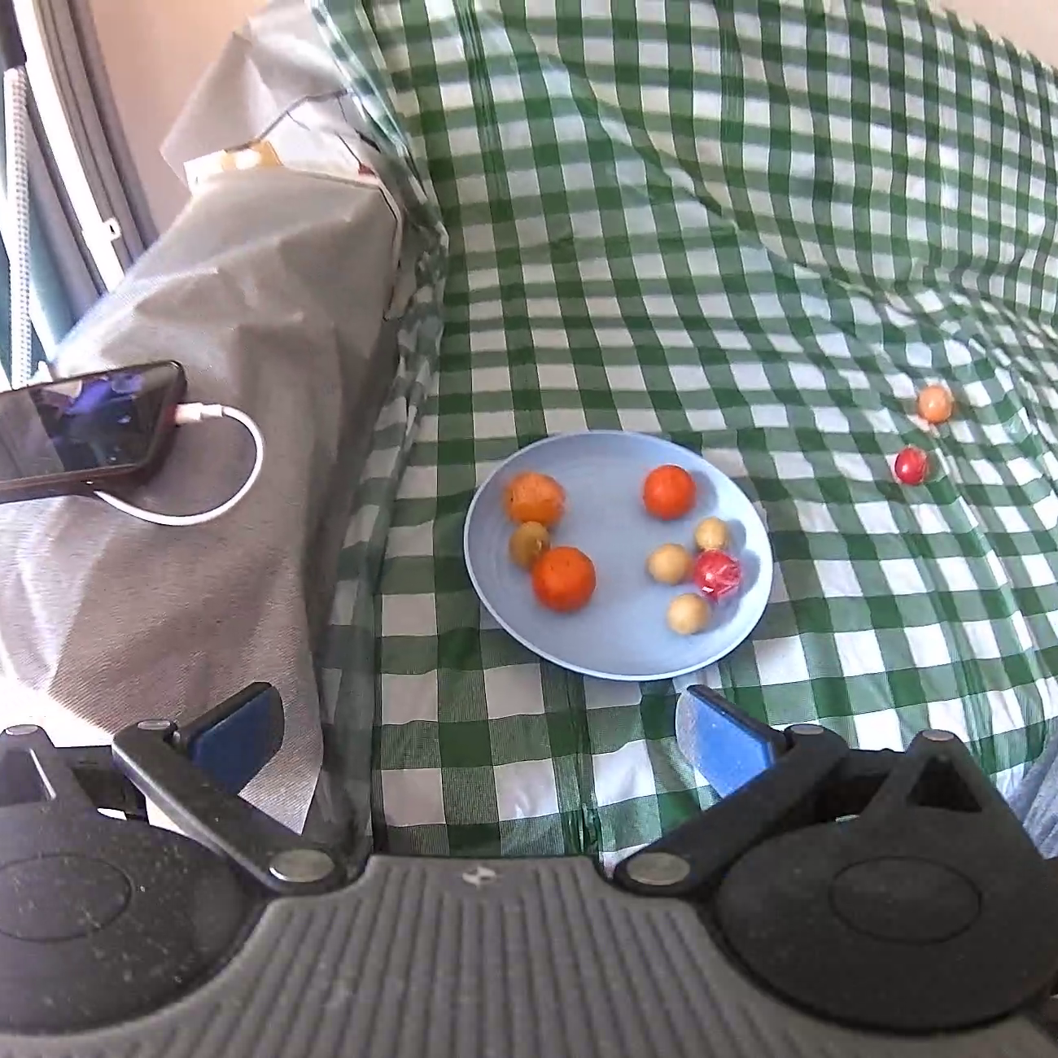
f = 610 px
Which object has less sideways clearance from the picture's left border, the phone or the brownish kiwi?

the phone

If a flash went off at the camera, which object would its light reach last, the phone or the brownish kiwi?

the brownish kiwi

From the camera's view, is it untrue that the phone is not to the left of the brownish kiwi?

yes

Advising a photographer using on-camera flash on two matching objects: which risks being overexposed, the brownish kiwi or the phone?

the phone

